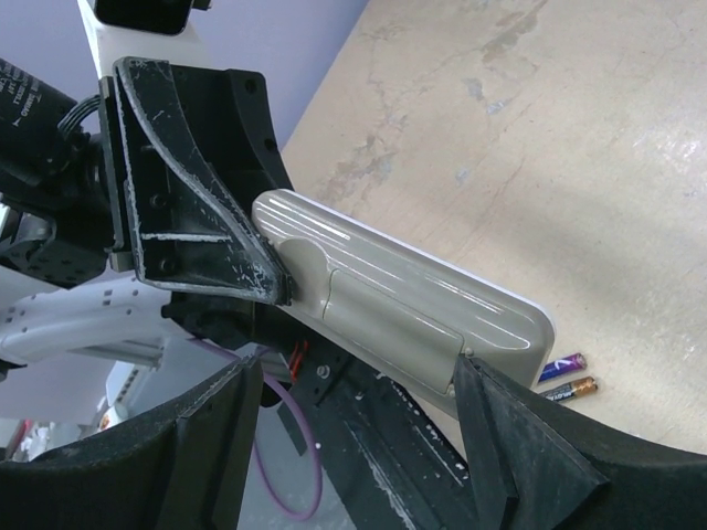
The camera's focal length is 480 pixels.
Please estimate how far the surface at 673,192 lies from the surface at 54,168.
374 mm
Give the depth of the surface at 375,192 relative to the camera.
525 mm from the camera.
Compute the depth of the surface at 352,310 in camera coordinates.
The camera is 172 mm from the surface at 352,310.
